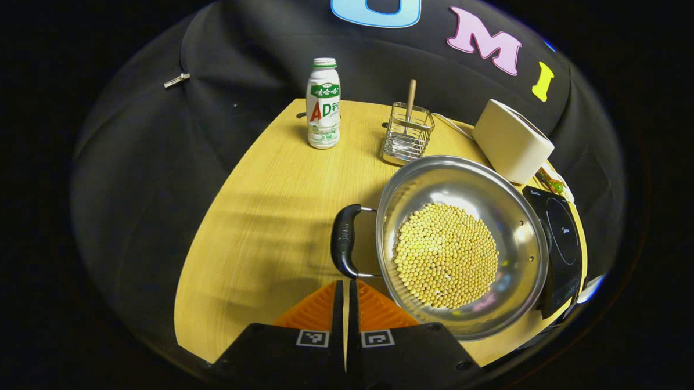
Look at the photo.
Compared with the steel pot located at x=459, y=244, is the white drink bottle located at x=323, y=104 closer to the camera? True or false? False
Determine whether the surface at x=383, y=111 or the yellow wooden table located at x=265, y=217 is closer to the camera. It looks like the yellow wooden table located at x=265, y=217 is nearer.
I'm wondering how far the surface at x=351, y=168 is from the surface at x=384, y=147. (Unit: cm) About 7.6 centimetres, straight-line.
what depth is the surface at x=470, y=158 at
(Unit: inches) Approximately 15.5 inches.
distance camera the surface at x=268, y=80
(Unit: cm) About 46.5 centimetres.
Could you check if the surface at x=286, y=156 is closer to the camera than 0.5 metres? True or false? True
